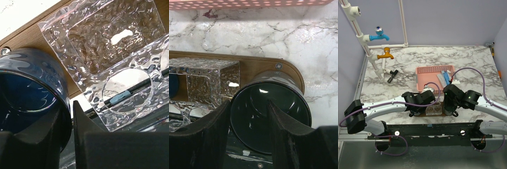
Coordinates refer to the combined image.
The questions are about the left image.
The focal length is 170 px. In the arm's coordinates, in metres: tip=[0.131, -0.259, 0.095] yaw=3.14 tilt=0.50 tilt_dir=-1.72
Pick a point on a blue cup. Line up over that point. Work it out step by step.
Blue cup: at (1, 102)
Spot straight below the gripper: (68, 103)
Error right in the image ≈ -0.071 m
Error up in the image ≈ -0.014 m
Image right, in the arm's axes = (cos(yaw), sin(yaw)) = (cos(3.14), sin(3.14)) = (-1.000, 0.002)
Image up, in the arm's axes = (-sin(yaw), cos(yaw)) = (-0.002, -1.000)
Move = error right × image right + error up × image up = -0.071 × (-1.000, 0.002) + (-0.014) × (-0.002, -1.000) = (0.071, 0.014) m
New position = tip + move = (0.131, -0.259) + (0.071, 0.014) = (0.202, -0.245) m
Length of the move = √(0.071² + 0.014²) = 0.072 m
Already lined up (within 0.02 m)? 0.072 ≥ 0.02, so no
